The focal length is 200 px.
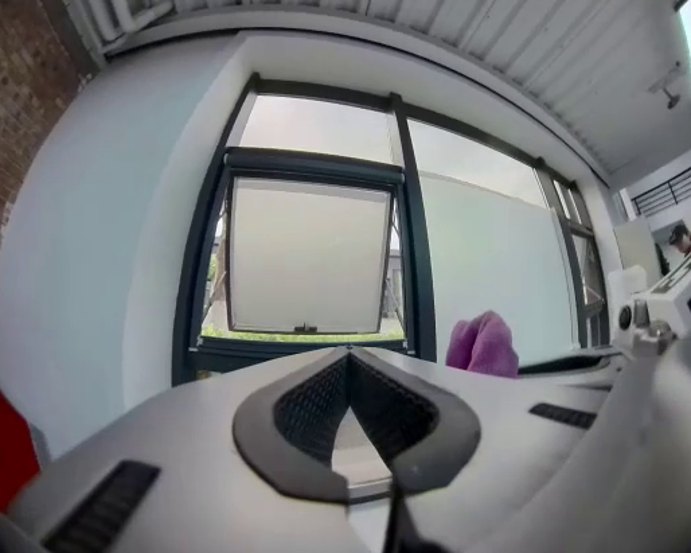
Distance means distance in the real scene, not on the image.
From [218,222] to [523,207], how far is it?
6.163 ft

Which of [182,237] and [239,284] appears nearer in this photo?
[182,237]

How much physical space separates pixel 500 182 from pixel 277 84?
1636mm

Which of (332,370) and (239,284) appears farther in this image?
(239,284)

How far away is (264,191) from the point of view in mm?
852

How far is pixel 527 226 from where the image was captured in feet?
3.68

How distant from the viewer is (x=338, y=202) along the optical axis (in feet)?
3.03

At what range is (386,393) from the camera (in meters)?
0.08

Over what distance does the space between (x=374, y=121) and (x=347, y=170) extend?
1.740 ft

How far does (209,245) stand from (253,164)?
378mm

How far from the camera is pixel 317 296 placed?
100.6 centimetres

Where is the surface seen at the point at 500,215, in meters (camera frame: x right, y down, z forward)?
(0.989, -0.361, 1.062)

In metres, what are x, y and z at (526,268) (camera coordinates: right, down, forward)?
(1.169, -0.021, 1.060)

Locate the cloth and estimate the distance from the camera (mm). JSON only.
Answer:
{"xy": [483, 346], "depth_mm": 111}

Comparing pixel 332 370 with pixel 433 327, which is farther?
pixel 433 327

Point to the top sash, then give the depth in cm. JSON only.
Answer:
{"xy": [311, 257], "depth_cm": 96.2}

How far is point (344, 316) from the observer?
104.7cm

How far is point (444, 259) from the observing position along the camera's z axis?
90.9 centimetres

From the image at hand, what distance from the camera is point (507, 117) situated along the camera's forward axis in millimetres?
962
